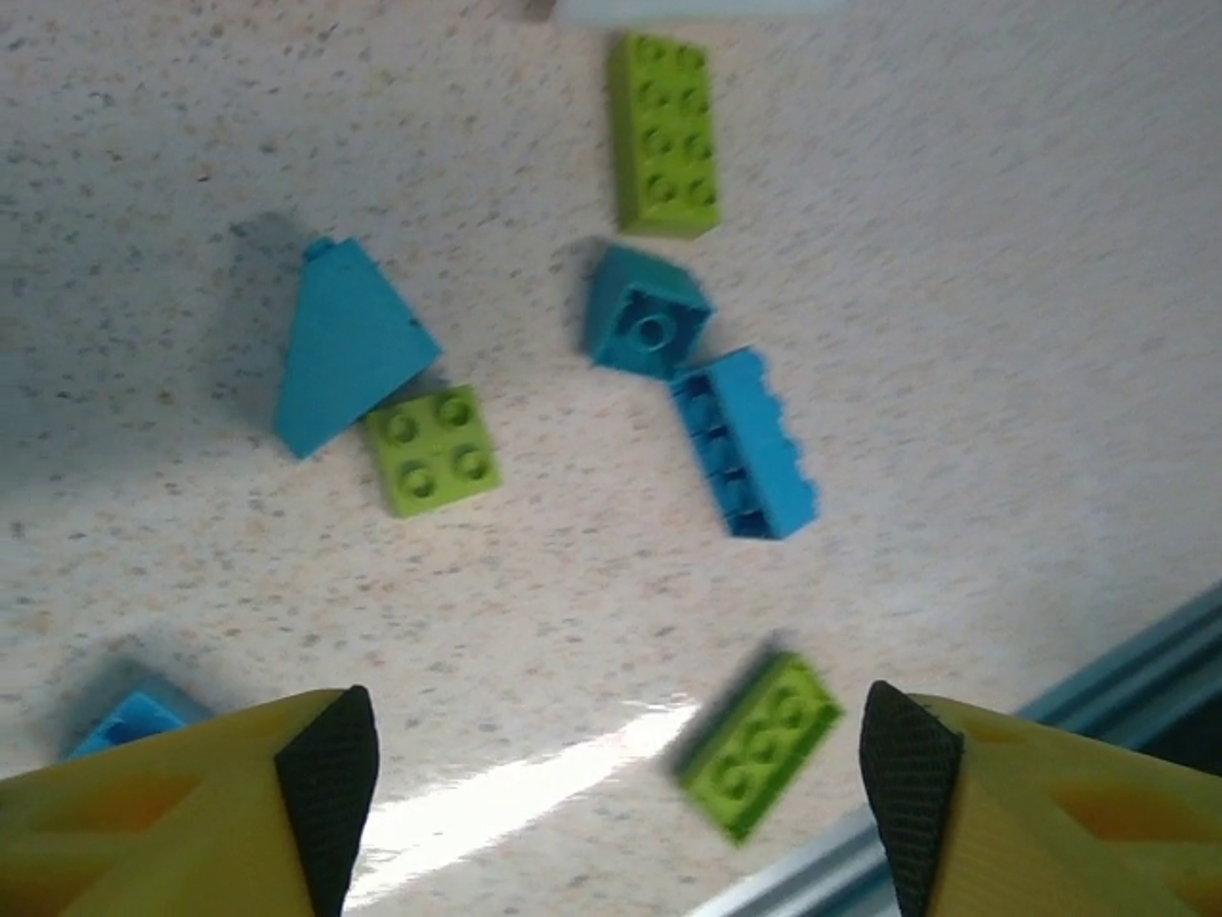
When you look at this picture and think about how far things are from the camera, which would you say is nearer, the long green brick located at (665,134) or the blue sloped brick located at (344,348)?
blue sloped brick
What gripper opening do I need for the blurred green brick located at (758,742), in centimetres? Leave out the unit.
3.4
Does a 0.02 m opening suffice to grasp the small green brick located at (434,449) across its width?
No
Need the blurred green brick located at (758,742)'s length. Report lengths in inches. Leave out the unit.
2.5
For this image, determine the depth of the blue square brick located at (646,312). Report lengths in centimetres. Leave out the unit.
23.9
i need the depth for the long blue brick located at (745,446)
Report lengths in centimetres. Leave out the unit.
24.3
